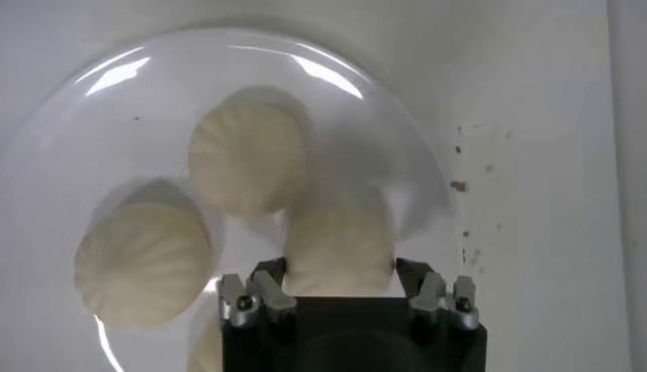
Work out whether the plate at (61, 152) or the spot at (352, 35) is the more distant one. Tell me briefly.
Answer: The spot at (352, 35).
In this picture, how far from the camera is the spot at (148, 15)? Answer in a sentence.
Answer: The camera is 24 centimetres from the spot at (148, 15).
Okay, how far behind the spot at (168, 182) does the spot at (601, 135) sit? Tell me briefly.
Answer: Approximately 6 centimetres.
What's the distance to the spot at (310, 45) from the camera position? Tell me briefly.
Answer: Estimated at 24 centimetres.
